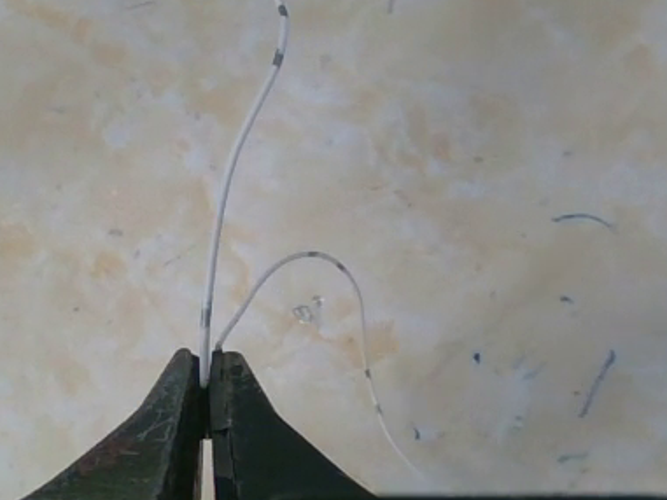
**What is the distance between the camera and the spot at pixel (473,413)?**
271 mm.

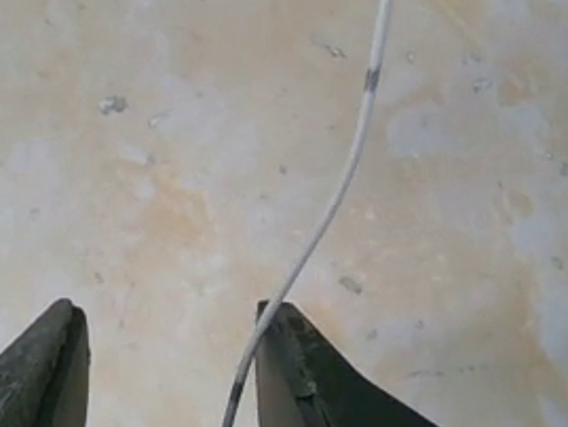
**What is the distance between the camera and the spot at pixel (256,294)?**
241 mm.

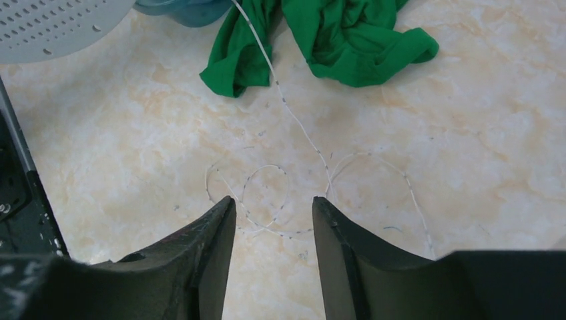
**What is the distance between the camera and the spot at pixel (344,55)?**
306 mm.

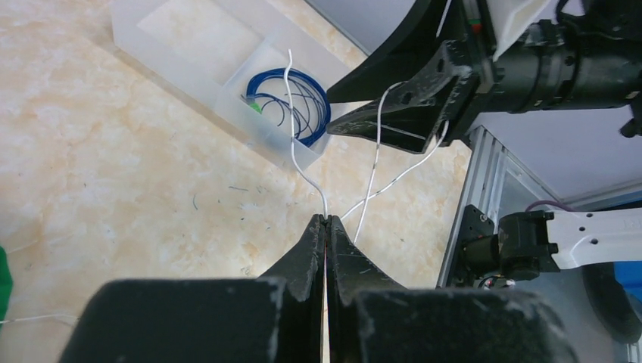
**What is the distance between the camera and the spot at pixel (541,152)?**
710 mm.

